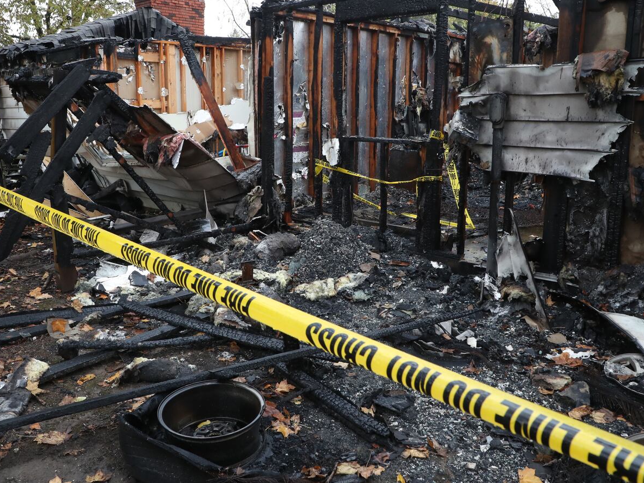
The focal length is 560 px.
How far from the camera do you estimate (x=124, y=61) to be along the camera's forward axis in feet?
39.0

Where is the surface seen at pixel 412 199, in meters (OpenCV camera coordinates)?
(1.64, -0.77, 10.26)

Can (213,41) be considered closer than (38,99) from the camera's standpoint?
No

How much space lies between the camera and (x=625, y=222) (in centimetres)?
534

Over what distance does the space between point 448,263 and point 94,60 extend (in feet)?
15.0

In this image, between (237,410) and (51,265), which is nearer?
(237,410)

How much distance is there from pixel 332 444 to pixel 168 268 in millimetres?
1459

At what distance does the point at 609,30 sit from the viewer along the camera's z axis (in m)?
5.11

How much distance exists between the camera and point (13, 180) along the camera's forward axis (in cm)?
1287

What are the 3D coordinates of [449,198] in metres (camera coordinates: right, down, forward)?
(2.45, -0.83, 10.92)

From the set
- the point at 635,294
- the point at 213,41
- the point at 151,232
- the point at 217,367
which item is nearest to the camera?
the point at 217,367

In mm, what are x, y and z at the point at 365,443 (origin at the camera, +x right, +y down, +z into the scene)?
(258, 1217, 3421)

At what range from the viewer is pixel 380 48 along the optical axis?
1035 centimetres

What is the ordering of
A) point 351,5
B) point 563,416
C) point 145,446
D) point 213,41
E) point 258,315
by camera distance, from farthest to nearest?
point 213,41 > point 351,5 > point 145,446 > point 258,315 > point 563,416

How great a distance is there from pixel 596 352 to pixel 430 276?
198 cm

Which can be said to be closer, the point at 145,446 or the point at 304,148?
the point at 145,446

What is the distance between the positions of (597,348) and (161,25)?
13.4 m

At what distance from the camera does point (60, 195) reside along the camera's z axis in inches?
231

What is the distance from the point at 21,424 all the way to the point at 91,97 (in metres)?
4.78

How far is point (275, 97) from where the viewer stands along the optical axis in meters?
8.28

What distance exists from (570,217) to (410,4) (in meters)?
2.89

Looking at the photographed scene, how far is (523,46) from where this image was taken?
8.99 metres

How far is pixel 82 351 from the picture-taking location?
181 inches
